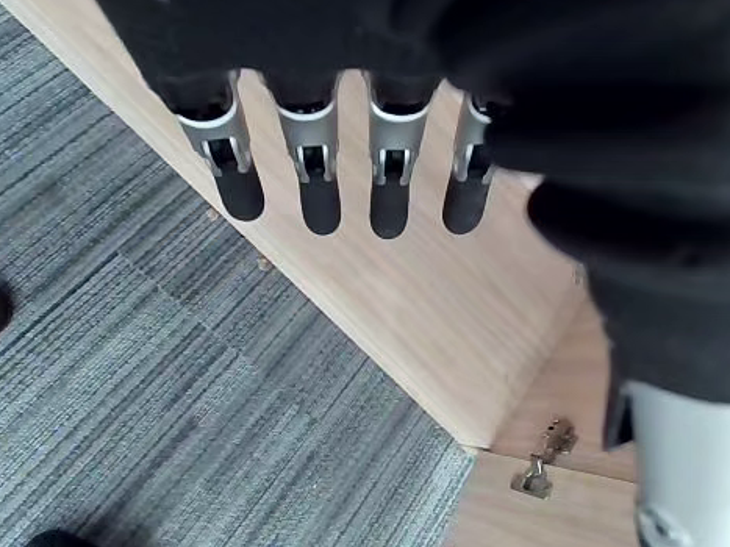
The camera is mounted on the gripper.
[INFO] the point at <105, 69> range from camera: 0.557 meters.
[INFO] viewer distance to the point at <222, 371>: 0.583 meters.
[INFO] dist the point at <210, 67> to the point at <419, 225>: 0.615 meters.
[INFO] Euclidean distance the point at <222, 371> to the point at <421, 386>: 0.267 meters.
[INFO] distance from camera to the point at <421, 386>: 0.650 meters.
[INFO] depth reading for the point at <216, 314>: 0.596 meters.
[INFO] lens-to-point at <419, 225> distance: 0.670 meters.
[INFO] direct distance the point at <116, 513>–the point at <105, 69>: 0.491 meters.
